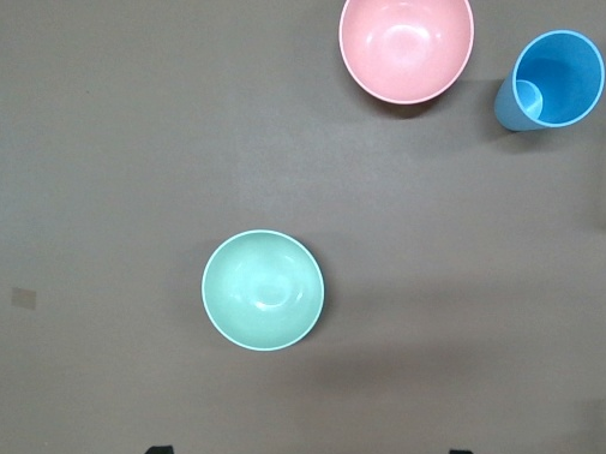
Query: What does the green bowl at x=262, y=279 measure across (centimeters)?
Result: 13.6cm
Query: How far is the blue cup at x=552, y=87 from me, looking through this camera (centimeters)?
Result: 48.9cm
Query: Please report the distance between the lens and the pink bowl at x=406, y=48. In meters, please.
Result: 0.503m
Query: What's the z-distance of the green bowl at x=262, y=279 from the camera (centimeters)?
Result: 55.6cm
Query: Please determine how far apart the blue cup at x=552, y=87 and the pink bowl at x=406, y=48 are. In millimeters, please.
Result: 161mm
